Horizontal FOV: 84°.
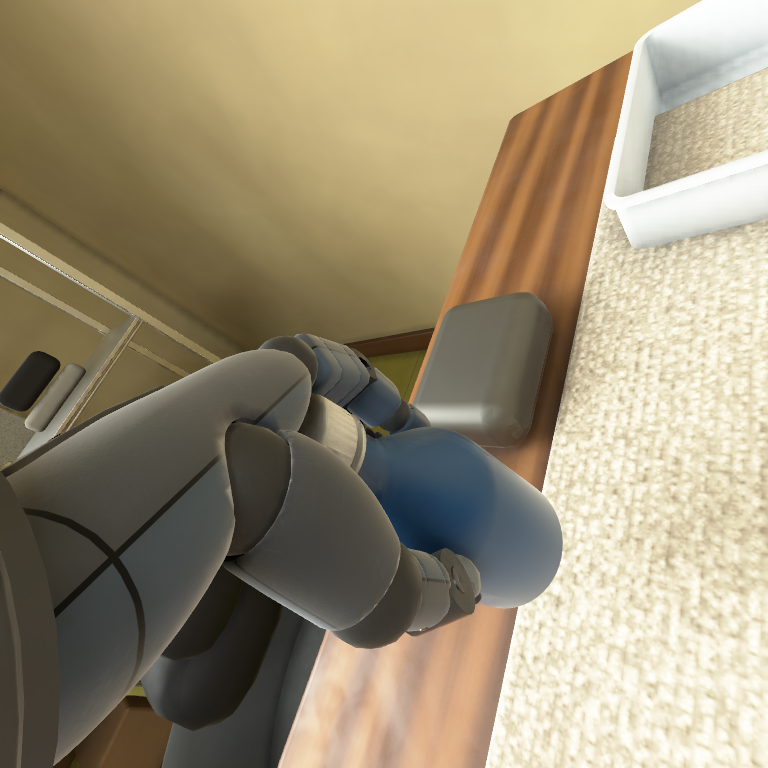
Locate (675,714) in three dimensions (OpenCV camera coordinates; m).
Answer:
(0.119, 0.135, 0.172)

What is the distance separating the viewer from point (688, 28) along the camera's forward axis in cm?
33.8

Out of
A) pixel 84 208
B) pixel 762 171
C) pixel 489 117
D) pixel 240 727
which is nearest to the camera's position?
pixel 762 171

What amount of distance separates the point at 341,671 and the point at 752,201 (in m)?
0.402

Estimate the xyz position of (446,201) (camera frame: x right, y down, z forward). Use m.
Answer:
(0.150, -0.439, 1.013)

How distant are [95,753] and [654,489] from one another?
1.797 meters

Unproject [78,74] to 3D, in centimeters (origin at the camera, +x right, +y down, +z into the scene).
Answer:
(-76.8, -77.8, 105.9)

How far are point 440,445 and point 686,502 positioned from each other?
0.489 feet

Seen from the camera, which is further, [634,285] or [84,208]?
[84,208]

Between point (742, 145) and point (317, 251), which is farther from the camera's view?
point (317, 251)

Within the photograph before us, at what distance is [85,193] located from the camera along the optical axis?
1540mm

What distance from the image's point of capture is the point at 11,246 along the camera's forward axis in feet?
5.737

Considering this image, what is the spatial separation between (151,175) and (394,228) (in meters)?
0.804

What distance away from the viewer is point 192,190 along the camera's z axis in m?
1.310

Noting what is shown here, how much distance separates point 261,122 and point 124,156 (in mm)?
577

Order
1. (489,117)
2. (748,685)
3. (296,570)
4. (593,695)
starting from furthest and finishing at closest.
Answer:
(489,117)
(593,695)
(748,685)
(296,570)

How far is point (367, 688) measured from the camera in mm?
281

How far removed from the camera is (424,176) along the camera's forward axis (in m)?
0.972

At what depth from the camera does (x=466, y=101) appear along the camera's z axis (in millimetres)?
793

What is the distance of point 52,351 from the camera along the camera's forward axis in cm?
182.6

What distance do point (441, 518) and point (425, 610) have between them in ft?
0.118

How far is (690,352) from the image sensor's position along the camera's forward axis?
0.794 feet

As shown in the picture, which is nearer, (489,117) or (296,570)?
(296,570)
